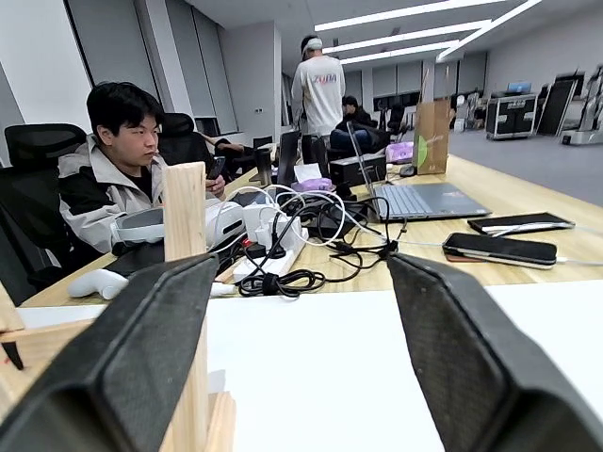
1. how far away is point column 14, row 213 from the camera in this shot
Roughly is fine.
roughly 104 cm
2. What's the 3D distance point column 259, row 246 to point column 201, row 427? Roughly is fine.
roughly 37 cm
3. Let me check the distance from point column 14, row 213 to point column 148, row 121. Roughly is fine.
roughly 63 cm
